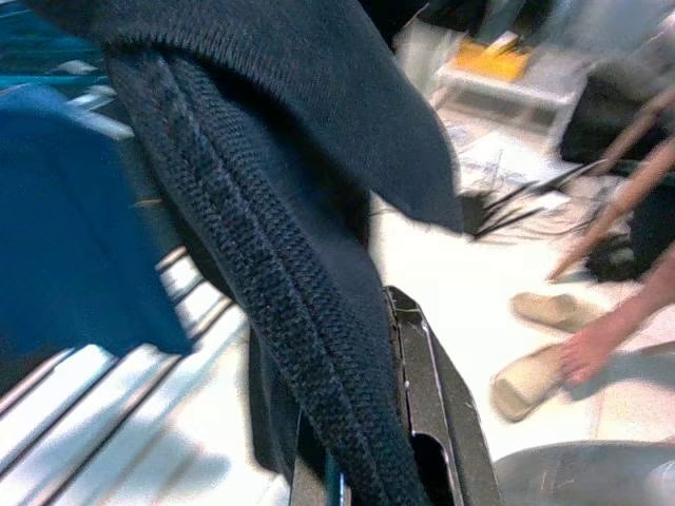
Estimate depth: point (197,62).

6.4 centimeters

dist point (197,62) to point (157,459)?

95.9 centimeters

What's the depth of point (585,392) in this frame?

99.4 centimeters

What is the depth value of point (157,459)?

84.9 centimeters

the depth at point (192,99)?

6.1 centimeters

